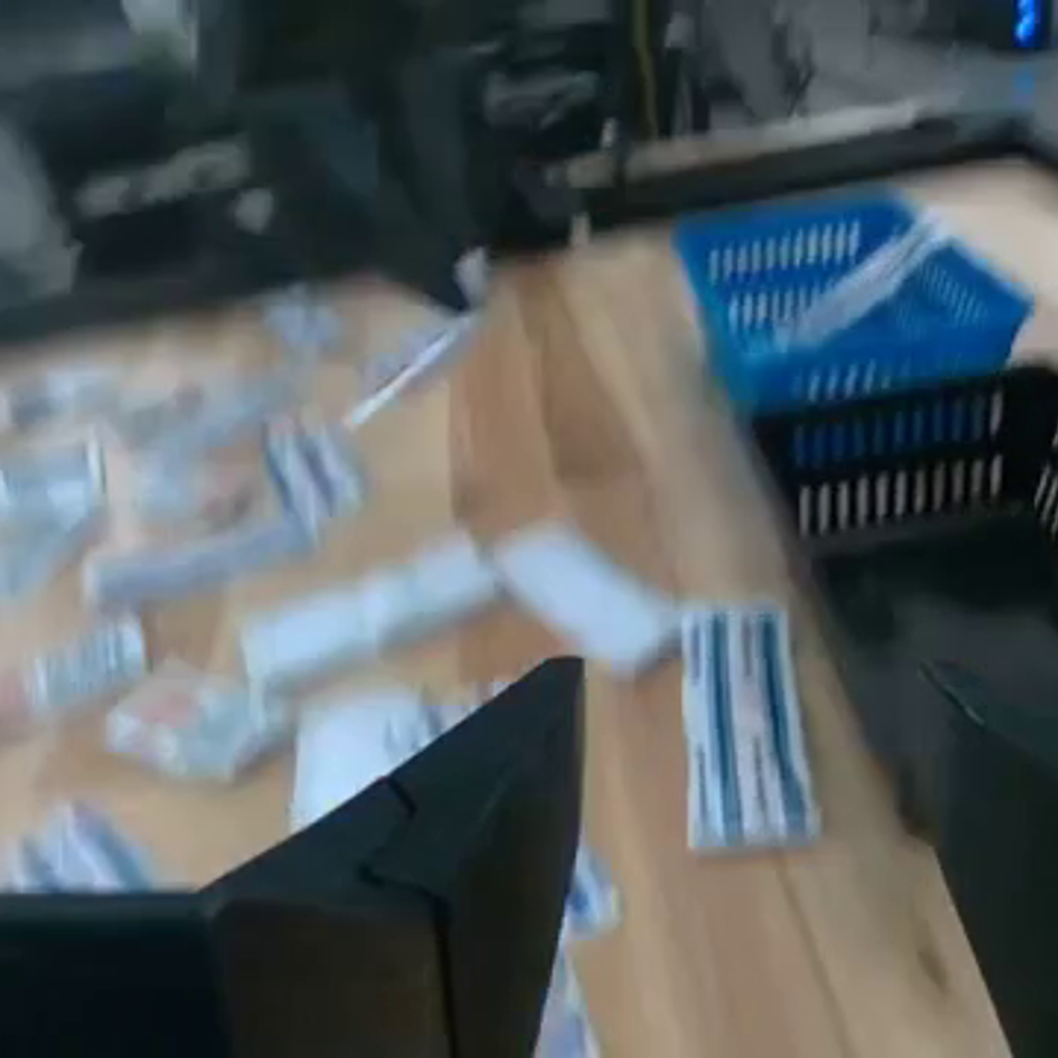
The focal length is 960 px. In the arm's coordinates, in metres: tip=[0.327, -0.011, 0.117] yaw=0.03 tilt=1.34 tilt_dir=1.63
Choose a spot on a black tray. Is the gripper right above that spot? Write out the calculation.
Black tray: at (1021, 556)
Going straight down, the gripper lands: below the image
Offset right in the image: about 0.093 m
Offset up in the image: about 0.179 m
Image right, in the arm's axes = (cos(yaw), sin(yaw)) = (cos(0.03), sin(0.03)) = (1.000, 0.030)
Image up, in the arm's axes = (-sin(yaw), cos(yaw)) = (-0.030, 1.000)
Move = offset right * image right + offset up * image up = 0.093 * (1.000, 0.030) + 0.179 * (-0.030, 1.000) = (0.088, 0.182) m
New position = tip + move = (0.327, -0.011) + (0.088, 0.182) = (0.415, 0.171) m
Length of the move = sqrt(0.088^2 + 0.182^2) = 0.202 m
Lined up (within 0.02 m)? 0.202 >= 0.02, so no
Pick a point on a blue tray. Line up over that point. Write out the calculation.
Blue tray: at (765, 254)
Going straight down, the gripper lands: below the image
Offset right in the image: about 0.028 m
Offset up in the image: about 0.375 m
Image right, in the arm's axes = (cos(yaw), sin(yaw)) = (cos(0.03), sin(0.03)) = (1.000, 0.030)
Image up, in the arm's axes = (-sin(yaw), cos(yaw)) = (-0.030, 1.000)
Move = offset right * image right + offset up * image up = 0.028 * (1.000, 0.030) + 0.375 * (-0.030, 1.000) = (0.017, 0.376) m
New position = tip + move = (0.327, -0.011) + (0.017, 0.376) = (0.344, 0.365) m
Length of the move = sqrt(0.017^2 + 0.376^2) = 0.376 m
Already lined up (within 0.02 m)? 0.376 >= 0.02, so no
